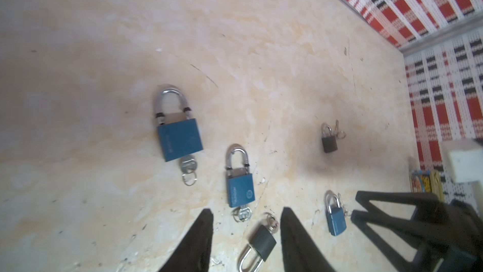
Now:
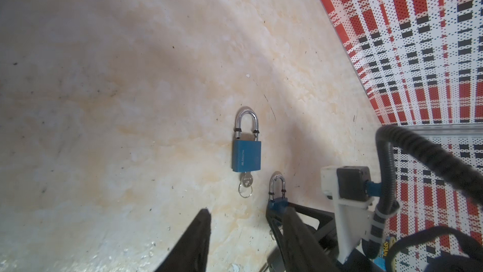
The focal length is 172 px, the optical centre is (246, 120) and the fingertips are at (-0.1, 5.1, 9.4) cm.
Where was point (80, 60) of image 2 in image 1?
out of view
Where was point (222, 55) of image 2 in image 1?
[112, 38]
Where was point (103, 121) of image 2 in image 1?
out of view
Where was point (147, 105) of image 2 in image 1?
[20, 125]
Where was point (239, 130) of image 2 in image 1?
[161, 114]
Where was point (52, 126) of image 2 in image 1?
out of view
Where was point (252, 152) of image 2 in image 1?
[182, 134]
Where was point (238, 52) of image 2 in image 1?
[135, 28]
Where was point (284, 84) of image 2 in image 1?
[221, 42]
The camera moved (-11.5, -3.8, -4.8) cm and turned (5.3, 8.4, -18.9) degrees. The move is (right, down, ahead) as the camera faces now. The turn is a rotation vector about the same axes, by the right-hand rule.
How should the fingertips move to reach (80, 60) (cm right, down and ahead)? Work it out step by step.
In image 1: out of view, so can't triangulate
Depth ~ 14.1 cm
Right of the camera ~ -13.6 cm
Down from the camera ~ -4.6 cm
From the fingertips = (right, down, depth) - fingertips = (-13.6, -4.6, 14.1) - (-0.1, 5.1, 9.4) = (-13.5, -9.7, 4.7) cm
Is that point where the fingertips would close? no
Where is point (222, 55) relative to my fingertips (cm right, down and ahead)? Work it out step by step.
In image 1: (112, 38)
Lens distortion: small
Without the rotation = (112, 38) rotated by (-5.3, -8.4, 18.9) degrees = (111, 3)
Shift in x = 111 - 222 = -111 px
Pixels from centre = 111 - 246 = -135 px
Depth = (focal length * move right - pixels from centre * move ahead) / shift = (172 * (-11.5) - (-135) * (-4.8)) / (-111) = (-1978 - 648) / (-111) = -2626 / (-111) = 23.7 cm
Right of the camera ~ -3.2 cm
Down from the camera ~ -8.4 cm
From the fingertips = (right, down, depth) - fingertips = (-3.2, -8.4, 23.7) - (-0.1, 5.1, 9.4) = (-3.1, -13.5, 14.3) cm
Is that point where the fingertips would close? no
